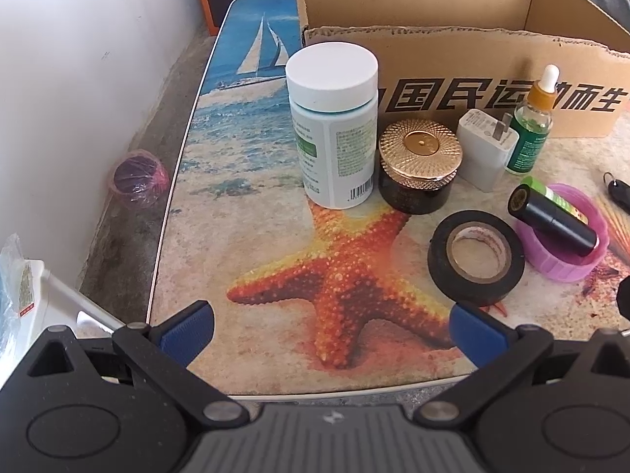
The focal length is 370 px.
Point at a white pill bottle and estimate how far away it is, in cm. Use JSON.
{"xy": [332, 79], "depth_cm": 18.4}
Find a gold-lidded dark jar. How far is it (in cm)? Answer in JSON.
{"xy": [420, 152], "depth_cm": 23.4}
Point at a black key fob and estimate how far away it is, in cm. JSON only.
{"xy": [624, 196], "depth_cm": 24.5}
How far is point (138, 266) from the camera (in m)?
0.80
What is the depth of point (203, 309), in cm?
12.4
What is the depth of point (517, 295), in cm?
22.1
